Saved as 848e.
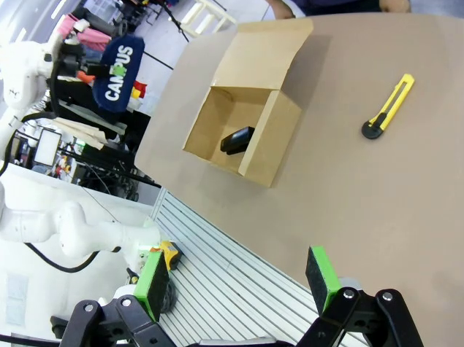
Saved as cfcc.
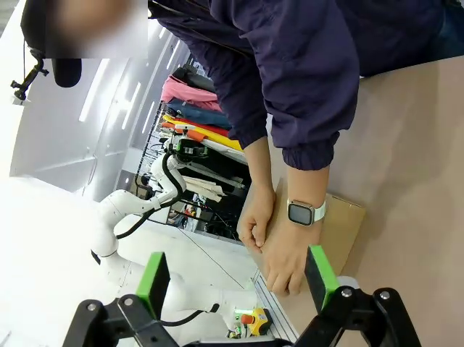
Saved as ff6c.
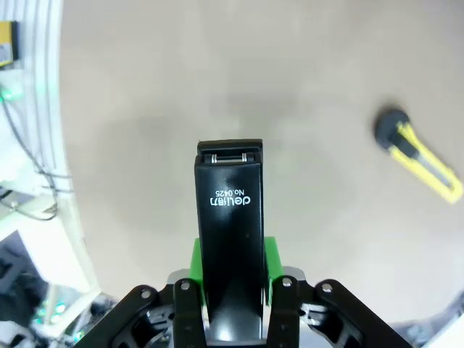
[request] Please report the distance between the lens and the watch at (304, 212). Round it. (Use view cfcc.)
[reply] 14 in.
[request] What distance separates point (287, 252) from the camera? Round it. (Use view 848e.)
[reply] 19 in.
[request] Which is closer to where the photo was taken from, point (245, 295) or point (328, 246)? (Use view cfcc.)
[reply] Point (328, 246).
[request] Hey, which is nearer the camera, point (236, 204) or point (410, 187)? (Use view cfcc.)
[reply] Point (410, 187).
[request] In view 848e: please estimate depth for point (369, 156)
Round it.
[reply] 16 in.
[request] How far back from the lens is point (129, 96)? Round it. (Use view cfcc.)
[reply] 186 in.
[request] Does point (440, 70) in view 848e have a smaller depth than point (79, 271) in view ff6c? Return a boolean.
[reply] True
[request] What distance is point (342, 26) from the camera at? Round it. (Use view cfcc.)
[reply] 10 in.
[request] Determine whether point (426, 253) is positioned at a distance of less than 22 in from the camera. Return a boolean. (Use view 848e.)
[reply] True
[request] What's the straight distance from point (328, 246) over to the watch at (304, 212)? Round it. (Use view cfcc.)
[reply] 4 in.
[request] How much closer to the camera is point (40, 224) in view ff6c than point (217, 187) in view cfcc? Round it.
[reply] 67 in.
